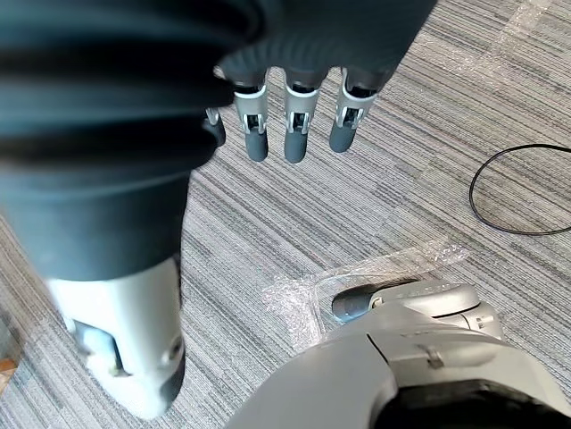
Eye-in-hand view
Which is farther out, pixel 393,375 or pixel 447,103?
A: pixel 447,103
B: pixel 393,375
A: pixel 447,103
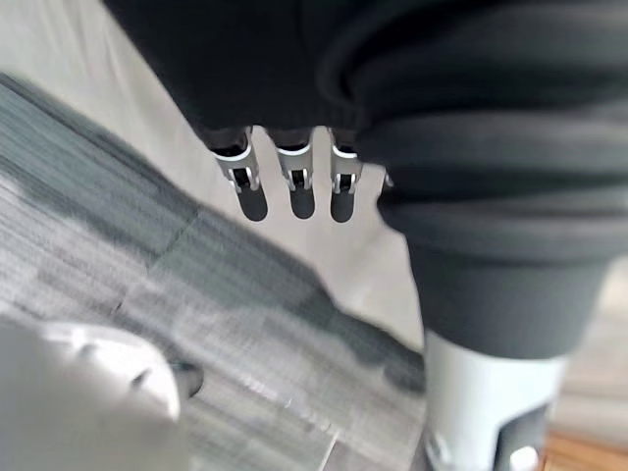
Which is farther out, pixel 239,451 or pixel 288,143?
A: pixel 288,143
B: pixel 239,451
B: pixel 239,451
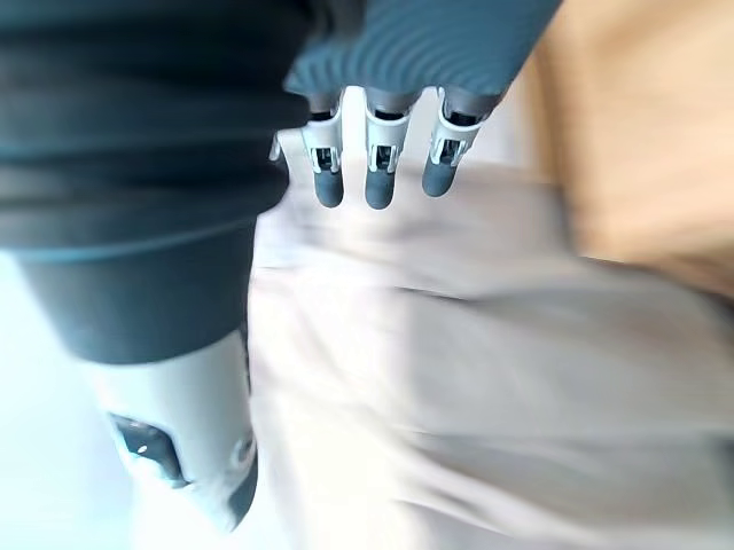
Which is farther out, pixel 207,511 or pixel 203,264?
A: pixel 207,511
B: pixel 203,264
A: pixel 207,511
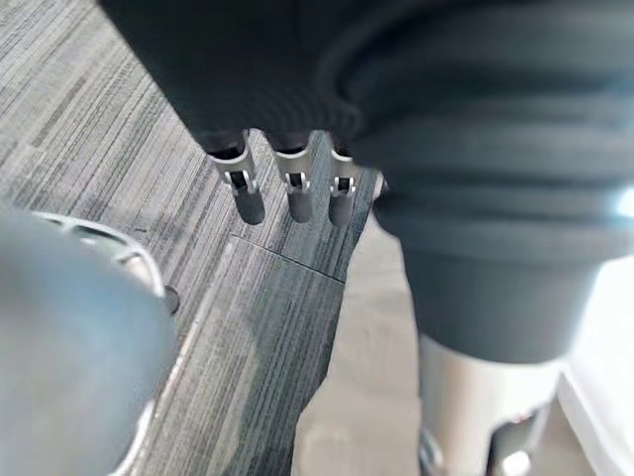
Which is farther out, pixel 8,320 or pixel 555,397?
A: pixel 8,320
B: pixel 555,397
B: pixel 555,397
